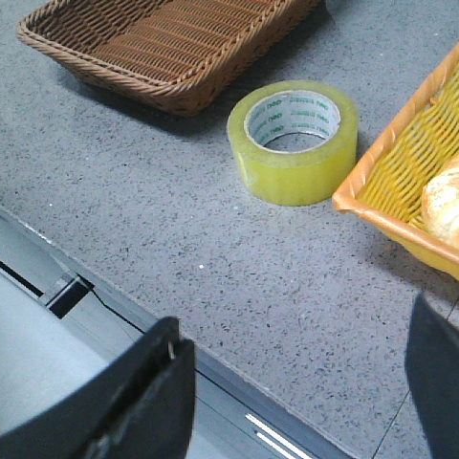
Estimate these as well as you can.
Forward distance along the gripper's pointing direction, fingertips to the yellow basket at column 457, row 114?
12.4 inches.

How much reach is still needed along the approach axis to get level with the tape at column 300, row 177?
10.4 inches.

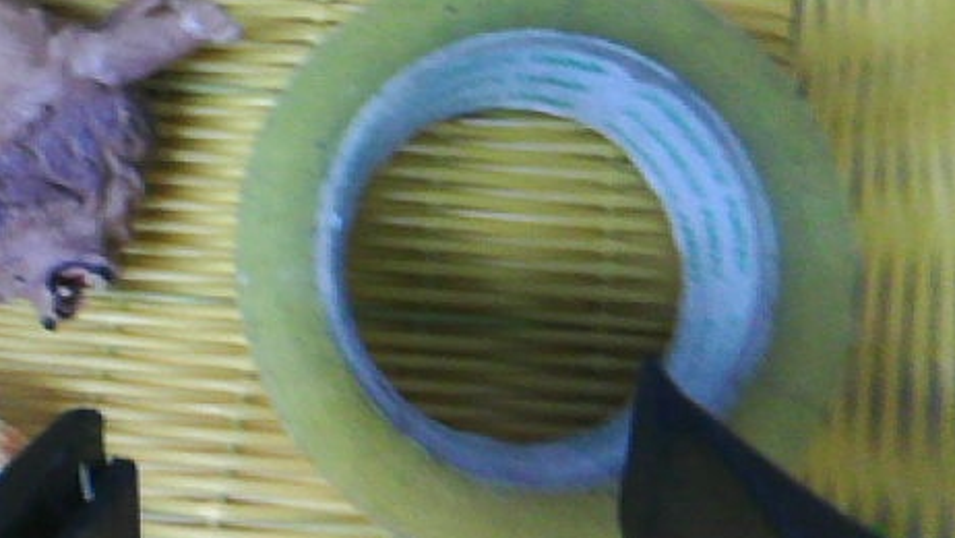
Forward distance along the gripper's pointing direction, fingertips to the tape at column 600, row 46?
3.6 inches.

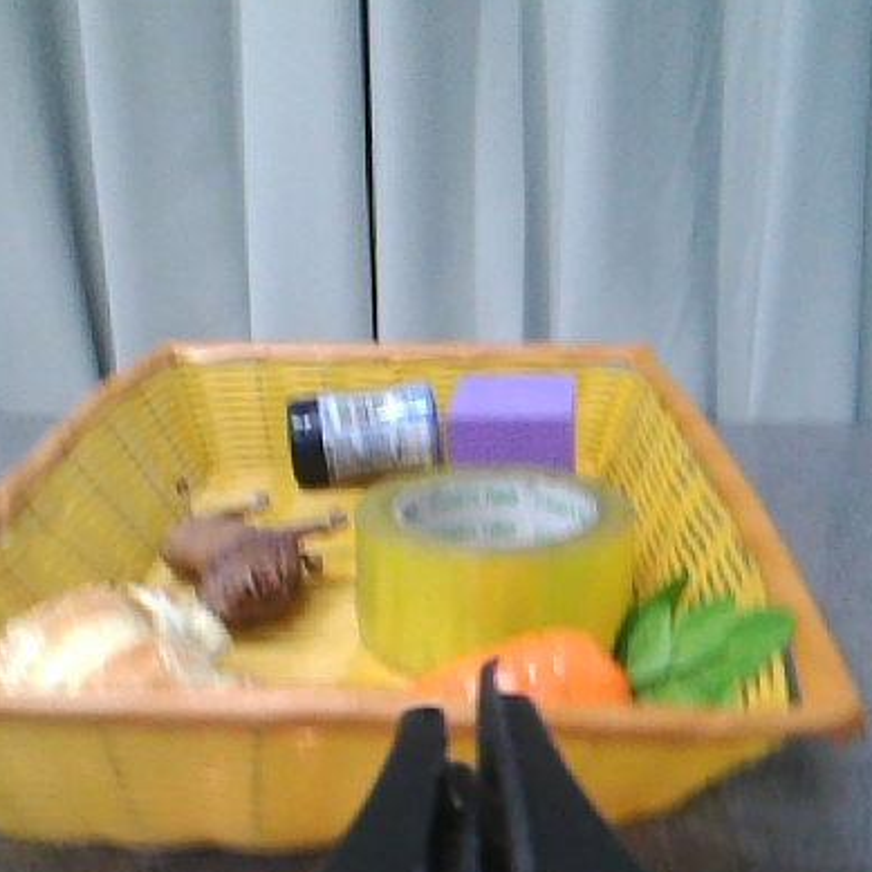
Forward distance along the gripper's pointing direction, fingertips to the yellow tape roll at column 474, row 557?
10.1 inches.

